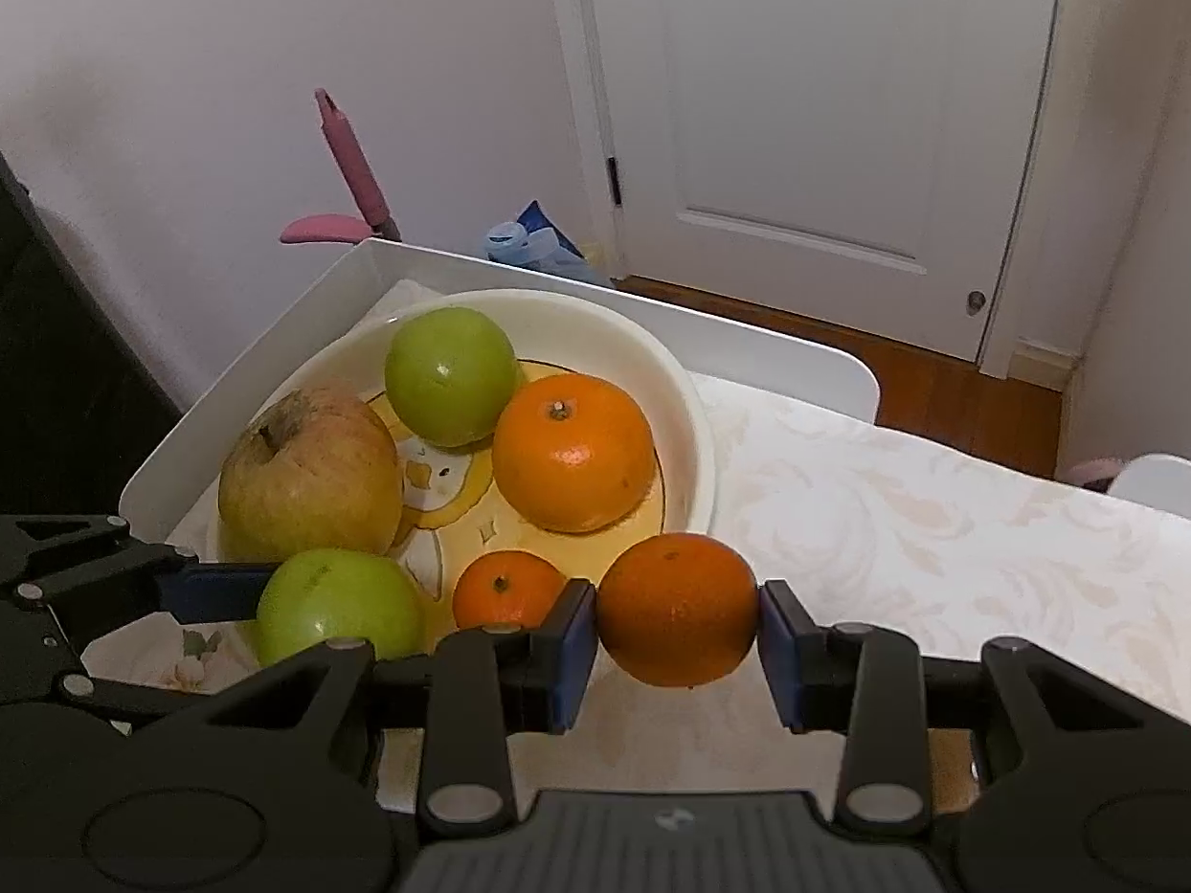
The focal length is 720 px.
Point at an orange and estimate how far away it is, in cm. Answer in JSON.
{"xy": [678, 611], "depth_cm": 12.9}
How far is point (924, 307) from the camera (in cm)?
126.9
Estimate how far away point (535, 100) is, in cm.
114.4
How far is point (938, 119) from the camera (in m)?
0.98
